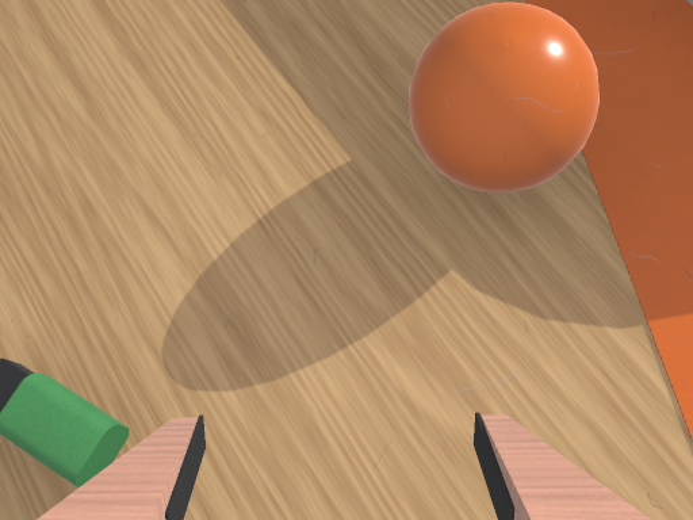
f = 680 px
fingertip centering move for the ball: right: 3.1 cm / up: 5.8 cm
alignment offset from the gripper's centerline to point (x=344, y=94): right: 0.2 cm / up: 5.4 cm
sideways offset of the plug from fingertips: left: 6.1 cm
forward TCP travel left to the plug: 1.8 cm
